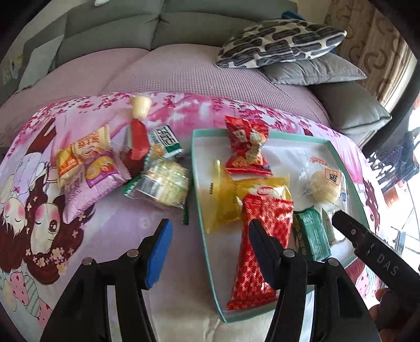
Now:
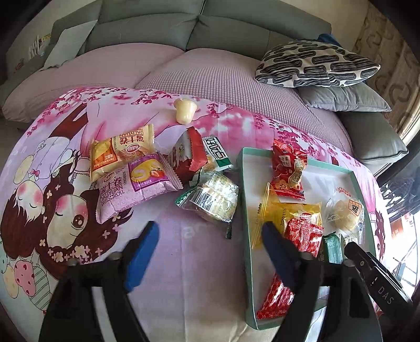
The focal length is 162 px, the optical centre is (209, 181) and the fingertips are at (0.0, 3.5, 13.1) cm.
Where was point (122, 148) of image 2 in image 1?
[80, 151]
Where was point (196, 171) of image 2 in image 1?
[141, 160]
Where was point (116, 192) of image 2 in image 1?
[75, 191]
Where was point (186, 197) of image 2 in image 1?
[133, 186]
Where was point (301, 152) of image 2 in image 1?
[263, 126]
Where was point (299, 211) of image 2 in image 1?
[256, 185]
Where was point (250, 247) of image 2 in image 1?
[203, 230]
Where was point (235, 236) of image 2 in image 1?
[193, 222]
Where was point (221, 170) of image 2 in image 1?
[170, 156]
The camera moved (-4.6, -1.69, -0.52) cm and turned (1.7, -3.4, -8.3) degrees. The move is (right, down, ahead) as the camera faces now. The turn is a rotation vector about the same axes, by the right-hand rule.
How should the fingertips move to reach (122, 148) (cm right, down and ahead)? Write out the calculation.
Match in image 1: (80, 151)
Lens distortion: too large to triangulate
Depth by eye ≈ 18.1 cm
Right of the camera ≈ -11.1 cm
Down from the camera ≈ -4.2 cm
Offset = (right, down, depth) - fingertips = (-11.1, -4.2, 18.1) - (0.0, 3.5, 13.1) = (-11.1, -7.7, 5.0) cm
Would closing now pinch that exact spot? no
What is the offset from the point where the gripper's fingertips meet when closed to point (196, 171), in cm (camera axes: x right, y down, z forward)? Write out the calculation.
Match in image 1: (141, 160)
Lens distortion: too large to triangulate
Depth by eye ≈ 16.8 cm
Right of the camera = (x - centre x) × depth / focal length = (196 - 209) × 16.8 / 162 = -1.3 cm
Down from the camera = (y - centre y) × depth / focal length = (171 - 181) × 16.8 / 162 = -1.0 cm
Offset = (right, down, depth) - fingertips = (-1.3, -1.0, 16.8) - (0.0, 3.5, 13.1) = (-1.3, -4.5, 3.7) cm
Would closing now pinch that exact spot? no
